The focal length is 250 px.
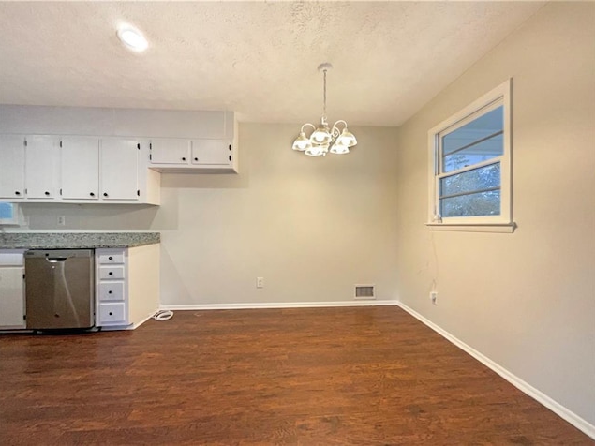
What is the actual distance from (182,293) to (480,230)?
334cm

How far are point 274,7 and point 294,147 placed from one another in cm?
91

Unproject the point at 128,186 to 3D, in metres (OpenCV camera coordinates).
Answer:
(-1.94, -0.42, 2.90)

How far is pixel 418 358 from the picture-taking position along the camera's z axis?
2096 millimetres

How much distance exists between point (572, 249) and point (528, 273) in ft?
1.01

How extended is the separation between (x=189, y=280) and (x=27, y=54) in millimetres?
2548

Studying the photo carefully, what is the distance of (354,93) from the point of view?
254 cm

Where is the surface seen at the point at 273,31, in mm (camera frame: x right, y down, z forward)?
(-166, -1307, 1716)

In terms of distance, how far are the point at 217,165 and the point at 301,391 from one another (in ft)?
7.97

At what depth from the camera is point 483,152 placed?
2083 mm

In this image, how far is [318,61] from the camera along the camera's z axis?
2024 mm

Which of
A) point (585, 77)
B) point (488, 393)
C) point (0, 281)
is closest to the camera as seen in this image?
point (585, 77)

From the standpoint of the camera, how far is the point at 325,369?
1.94 metres

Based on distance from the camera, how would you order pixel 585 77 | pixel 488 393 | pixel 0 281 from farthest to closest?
pixel 0 281, pixel 488 393, pixel 585 77

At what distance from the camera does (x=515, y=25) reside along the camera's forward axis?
5.53ft

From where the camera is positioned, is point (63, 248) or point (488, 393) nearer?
point (488, 393)

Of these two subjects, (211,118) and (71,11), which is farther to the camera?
(211,118)

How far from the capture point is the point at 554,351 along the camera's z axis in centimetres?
150

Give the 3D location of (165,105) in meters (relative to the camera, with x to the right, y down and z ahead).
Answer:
(-1.48, -1.32, 2.81)

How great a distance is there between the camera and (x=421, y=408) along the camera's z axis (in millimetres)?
1538

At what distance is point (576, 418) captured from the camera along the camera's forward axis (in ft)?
4.58

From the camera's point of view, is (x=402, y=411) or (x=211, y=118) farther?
(x=211, y=118)

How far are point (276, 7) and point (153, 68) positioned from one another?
1255 mm
